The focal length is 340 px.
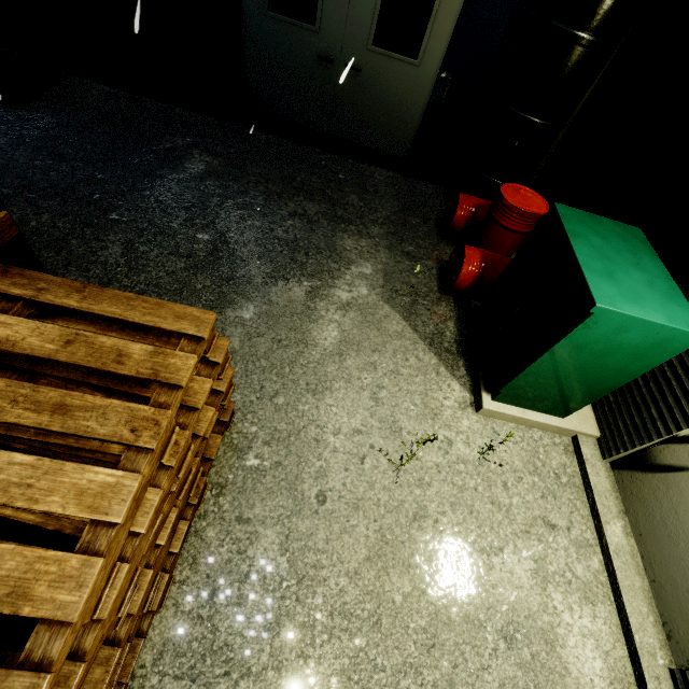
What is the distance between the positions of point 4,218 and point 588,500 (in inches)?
220

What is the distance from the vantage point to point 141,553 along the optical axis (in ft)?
5.06

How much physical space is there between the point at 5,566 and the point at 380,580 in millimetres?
2145

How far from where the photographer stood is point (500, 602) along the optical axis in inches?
101

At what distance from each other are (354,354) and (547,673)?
9.15 feet

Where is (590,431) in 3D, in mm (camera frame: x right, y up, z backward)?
(2482, -875, -3477)

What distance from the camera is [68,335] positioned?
1649mm

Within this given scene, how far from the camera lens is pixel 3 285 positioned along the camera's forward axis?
68.0 inches

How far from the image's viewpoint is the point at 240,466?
8.89ft

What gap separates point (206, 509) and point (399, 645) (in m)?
1.60

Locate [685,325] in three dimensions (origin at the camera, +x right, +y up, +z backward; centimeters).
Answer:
(236, 13, -239)

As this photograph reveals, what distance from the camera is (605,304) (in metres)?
2.33

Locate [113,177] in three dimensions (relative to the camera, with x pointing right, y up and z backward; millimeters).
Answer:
(-2930, 2124, -4371)

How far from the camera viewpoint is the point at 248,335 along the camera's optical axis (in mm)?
3436

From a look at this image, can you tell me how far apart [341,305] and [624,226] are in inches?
109

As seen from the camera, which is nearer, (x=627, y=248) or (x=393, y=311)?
(x=627, y=248)

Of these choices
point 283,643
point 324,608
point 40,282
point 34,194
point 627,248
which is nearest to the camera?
point 40,282

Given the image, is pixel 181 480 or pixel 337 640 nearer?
pixel 181 480

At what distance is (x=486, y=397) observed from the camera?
11.3ft

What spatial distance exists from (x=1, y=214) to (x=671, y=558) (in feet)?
19.5

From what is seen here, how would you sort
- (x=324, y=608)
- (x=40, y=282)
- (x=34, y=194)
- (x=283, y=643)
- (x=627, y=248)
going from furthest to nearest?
1. (x=34, y=194)
2. (x=627, y=248)
3. (x=324, y=608)
4. (x=283, y=643)
5. (x=40, y=282)

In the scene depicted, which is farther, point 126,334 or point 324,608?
point 324,608

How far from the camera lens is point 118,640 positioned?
5.18 feet
